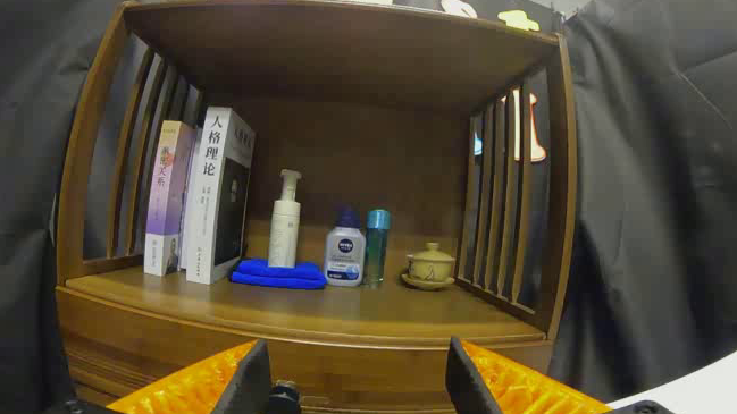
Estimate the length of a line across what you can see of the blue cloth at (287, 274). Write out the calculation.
Physical span ≈ 13.4 cm
Opposite edges: (233, 271), (326, 277)
Span in the image = √((326 - 233)² + (277 - 271)²) = 93 px
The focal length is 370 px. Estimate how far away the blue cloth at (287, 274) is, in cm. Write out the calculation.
Distance from the camera = focal length · physical span / span in the image = 370 · 13.4 / 93 = 53.3 cm
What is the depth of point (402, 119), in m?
0.712
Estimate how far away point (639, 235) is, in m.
0.905
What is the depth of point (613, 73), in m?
1.161
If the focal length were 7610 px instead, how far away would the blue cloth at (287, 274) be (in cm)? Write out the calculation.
Distance from the camera = focal length · physical span / span in the image = 7610 · 13.4 / 93 = 1096.5 cm
